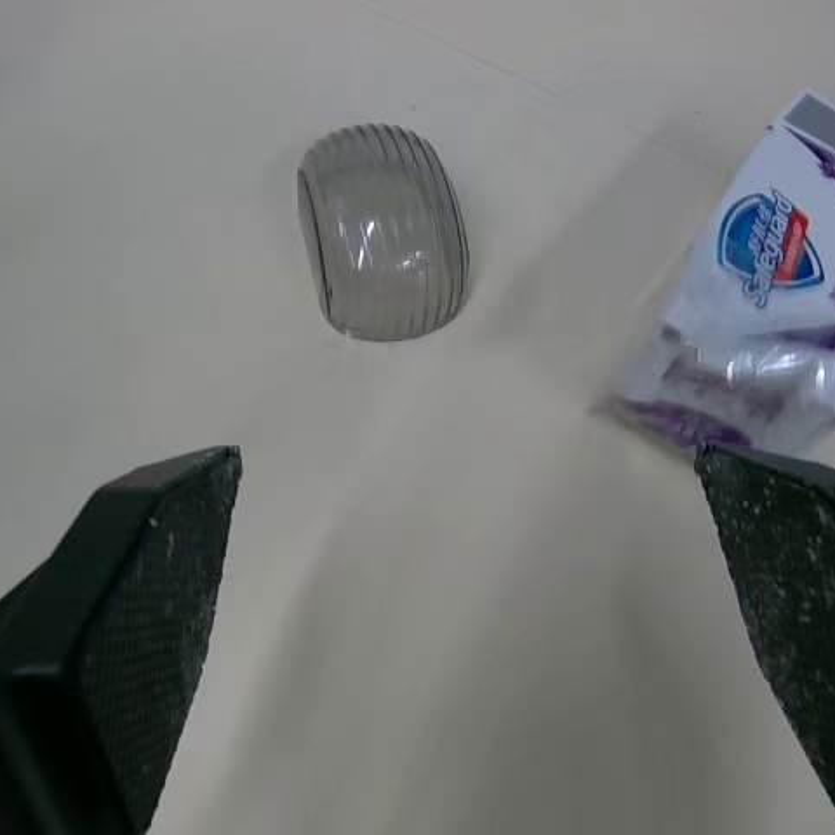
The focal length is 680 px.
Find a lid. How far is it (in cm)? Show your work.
Position in the image: (383, 232)
Edges: (359, 126), (408, 338)
Size in pixels = sqrt((408 - 359)**2 + (338 - 126)**2) = 218 px
Physical size ~ 6.5 cm
Distance from the camera = focal length * physical size / size in pixels = 680 * 6.5 / 218 = 20.3 cm
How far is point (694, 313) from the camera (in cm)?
15.4
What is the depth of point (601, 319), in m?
0.207
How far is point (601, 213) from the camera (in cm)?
22.6
